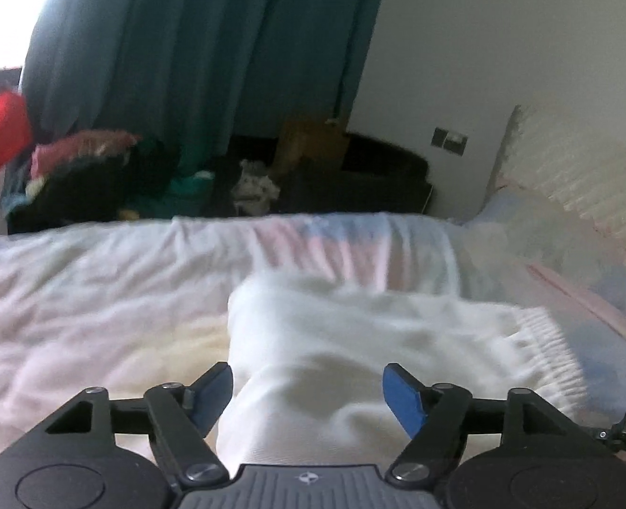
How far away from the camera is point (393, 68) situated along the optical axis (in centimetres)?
173.8

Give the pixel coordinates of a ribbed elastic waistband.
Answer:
(543, 348)

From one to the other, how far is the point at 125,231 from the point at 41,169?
0.811m

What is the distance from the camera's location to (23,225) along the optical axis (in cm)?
83.0

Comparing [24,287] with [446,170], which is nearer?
[24,287]

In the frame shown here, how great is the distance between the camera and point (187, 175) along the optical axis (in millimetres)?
1139

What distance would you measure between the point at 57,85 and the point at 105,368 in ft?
4.321

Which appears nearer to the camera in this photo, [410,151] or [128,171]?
[128,171]

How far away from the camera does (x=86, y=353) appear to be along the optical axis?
11.02 inches

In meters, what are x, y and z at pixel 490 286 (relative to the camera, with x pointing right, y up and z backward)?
(0.365, -0.061, -0.666)

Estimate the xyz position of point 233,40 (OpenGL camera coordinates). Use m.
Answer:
(-0.359, 0.998, -1.409)

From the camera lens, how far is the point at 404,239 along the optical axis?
73.2 cm

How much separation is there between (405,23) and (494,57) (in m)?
0.585

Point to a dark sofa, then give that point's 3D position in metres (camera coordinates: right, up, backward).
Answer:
[354, 177], at (0.161, 0.301, -1.373)

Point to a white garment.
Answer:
[354,334]

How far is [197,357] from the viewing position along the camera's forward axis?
30.9 cm

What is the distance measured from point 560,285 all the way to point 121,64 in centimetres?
166.6

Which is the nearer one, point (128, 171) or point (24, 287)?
point (24, 287)

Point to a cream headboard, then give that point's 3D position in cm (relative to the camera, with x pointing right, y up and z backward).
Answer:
(590, 191), at (92.8, 23.1, -91.4)

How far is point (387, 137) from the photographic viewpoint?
72.24 inches

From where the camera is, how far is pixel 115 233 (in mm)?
496
